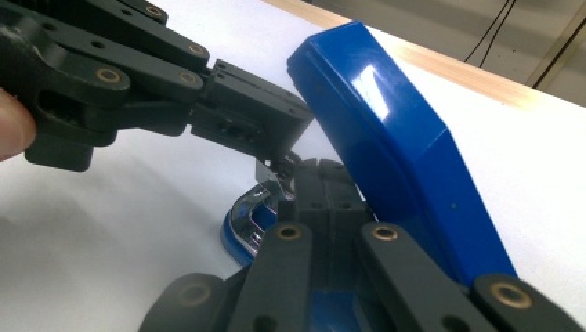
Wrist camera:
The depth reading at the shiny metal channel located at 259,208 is 13.4 centimeters.
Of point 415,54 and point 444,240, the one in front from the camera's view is point 444,240.
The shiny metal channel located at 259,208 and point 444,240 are 8.1 centimeters apart.
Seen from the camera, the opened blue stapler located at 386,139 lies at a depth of 7.1 centimeters.
